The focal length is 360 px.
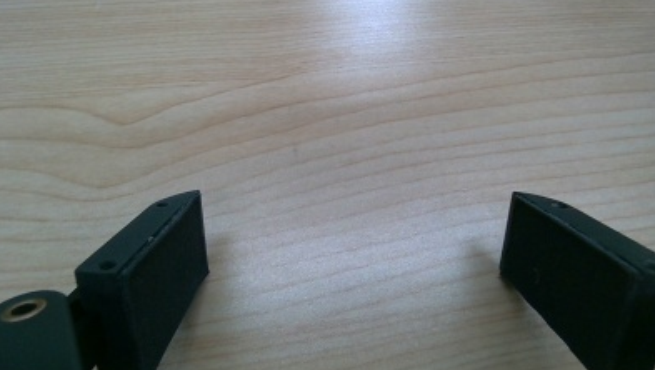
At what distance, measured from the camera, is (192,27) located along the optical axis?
148 millimetres

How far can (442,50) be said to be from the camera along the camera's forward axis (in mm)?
143

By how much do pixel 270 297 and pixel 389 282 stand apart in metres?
0.03

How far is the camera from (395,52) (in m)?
0.14

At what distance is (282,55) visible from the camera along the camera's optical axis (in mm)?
140

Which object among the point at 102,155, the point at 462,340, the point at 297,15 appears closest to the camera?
the point at 462,340

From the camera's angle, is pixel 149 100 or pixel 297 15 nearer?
pixel 149 100

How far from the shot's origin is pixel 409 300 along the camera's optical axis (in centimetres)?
9.7

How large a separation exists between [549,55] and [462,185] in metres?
0.07

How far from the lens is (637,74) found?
139 mm

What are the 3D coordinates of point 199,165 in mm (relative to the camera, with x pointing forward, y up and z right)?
(117, 6, -42)

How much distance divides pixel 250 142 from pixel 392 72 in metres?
0.06

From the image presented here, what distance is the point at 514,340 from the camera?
9.3cm

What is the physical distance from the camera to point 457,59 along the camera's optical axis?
0.14 m

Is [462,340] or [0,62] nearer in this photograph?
[462,340]

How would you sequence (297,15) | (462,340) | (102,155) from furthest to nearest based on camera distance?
(297,15), (102,155), (462,340)

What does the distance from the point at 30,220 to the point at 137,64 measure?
0.07 meters

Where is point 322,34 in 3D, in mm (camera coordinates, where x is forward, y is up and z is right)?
(146, 61, -2)

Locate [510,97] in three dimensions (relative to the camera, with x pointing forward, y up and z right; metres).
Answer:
(0.132, 0.032, 0.067)

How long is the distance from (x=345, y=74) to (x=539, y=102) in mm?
71

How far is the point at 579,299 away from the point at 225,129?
4.23 inches

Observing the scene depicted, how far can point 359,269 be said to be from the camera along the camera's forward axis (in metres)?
0.10
